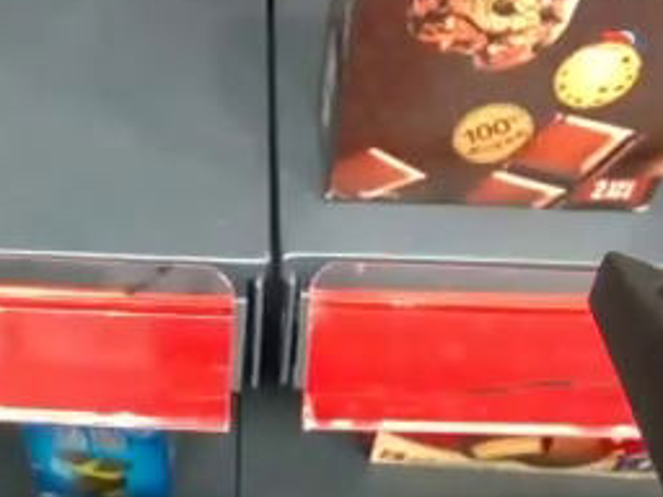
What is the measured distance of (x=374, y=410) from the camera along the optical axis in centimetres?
23.6

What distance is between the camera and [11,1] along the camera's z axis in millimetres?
301

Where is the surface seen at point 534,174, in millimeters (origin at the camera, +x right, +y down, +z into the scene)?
(54, -19, 240)

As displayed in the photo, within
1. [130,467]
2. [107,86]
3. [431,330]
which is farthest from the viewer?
[130,467]

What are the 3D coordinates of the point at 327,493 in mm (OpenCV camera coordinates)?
(-4, 183, 625)

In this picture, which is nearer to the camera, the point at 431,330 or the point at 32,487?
the point at 431,330

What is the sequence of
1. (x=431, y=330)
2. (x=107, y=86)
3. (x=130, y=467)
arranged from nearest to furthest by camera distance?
1. (x=431, y=330)
2. (x=107, y=86)
3. (x=130, y=467)

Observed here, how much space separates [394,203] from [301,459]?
17.14 inches

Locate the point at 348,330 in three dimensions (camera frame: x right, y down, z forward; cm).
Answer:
(0.4, 2.2, 22.6)

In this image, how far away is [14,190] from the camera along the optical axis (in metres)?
0.235

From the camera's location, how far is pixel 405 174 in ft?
0.777

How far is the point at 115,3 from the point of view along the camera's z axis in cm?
30.5

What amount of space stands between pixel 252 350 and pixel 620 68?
0.116 meters

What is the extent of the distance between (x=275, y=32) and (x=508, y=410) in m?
0.152

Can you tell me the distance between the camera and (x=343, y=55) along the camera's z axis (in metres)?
0.213

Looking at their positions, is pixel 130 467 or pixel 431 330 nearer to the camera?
pixel 431 330

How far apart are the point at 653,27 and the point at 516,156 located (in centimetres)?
4.4

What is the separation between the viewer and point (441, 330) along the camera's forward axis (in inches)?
9.00

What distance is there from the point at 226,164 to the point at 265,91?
3.7 centimetres

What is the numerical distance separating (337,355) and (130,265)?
61 millimetres

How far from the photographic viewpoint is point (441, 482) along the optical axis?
64.2cm

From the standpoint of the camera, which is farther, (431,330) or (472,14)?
(431,330)

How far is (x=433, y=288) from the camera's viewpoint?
228 millimetres
